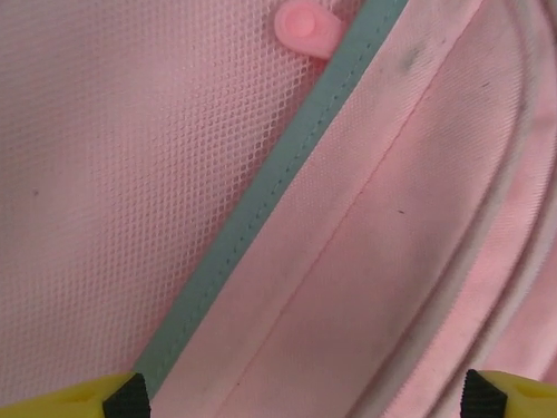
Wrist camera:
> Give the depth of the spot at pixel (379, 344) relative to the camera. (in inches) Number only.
4.7
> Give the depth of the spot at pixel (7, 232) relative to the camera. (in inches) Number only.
5.0
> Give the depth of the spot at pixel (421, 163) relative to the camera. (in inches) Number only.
4.7
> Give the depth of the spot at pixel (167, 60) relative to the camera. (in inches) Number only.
4.9
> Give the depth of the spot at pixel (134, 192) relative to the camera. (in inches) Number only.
5.0
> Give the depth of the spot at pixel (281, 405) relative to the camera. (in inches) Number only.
4.8
